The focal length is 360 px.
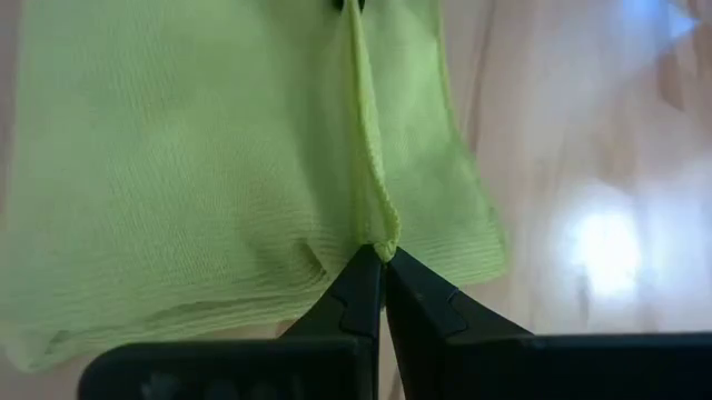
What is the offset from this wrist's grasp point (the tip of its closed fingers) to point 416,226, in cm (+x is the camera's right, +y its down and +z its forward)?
(1.5, -0.8, 3.9)

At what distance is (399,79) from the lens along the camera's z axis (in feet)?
0.55

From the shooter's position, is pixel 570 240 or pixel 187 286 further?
pixel 570 240

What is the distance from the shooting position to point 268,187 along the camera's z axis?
0.434 feet

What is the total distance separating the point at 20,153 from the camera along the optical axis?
0.11 meters

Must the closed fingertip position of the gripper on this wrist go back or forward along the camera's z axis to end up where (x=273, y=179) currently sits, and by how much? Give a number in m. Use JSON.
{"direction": "forward", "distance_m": 0.025}

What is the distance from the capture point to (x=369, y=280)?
0.08 m

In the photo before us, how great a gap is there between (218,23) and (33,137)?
7.7 cm

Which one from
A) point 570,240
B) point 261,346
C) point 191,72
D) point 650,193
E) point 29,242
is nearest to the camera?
point 261,346

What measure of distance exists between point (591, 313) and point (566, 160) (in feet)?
0.27

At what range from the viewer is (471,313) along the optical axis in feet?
0.21

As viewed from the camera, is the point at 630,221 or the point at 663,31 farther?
the point at 663,31

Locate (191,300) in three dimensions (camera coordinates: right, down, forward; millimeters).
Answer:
(-52, 32, 114)

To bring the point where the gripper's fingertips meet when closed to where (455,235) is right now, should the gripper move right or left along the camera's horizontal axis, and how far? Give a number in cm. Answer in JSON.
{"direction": "right", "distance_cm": 3.2}

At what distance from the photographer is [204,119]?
0.14 metres

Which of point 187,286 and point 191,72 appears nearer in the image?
point 187,286

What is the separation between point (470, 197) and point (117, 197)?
0.14 m

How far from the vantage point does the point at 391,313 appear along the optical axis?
93mm

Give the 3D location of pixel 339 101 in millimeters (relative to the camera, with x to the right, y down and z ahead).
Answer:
(-6, -41, 149)

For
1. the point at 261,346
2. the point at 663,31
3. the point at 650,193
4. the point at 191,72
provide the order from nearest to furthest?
1. the point at 261,346
2. the point at 191,72
3. the point at 650,193
4. the point at 663,31

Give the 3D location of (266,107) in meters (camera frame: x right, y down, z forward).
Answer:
(-0.035, -0.038, 0.144)

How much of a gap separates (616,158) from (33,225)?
27.4 centimetres

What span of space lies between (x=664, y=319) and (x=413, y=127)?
0.529 feet

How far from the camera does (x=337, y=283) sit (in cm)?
7.7

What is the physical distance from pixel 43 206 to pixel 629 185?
0.895 ft

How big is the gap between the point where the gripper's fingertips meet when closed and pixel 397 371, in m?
0.05

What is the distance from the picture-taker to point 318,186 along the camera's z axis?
0.451 feet
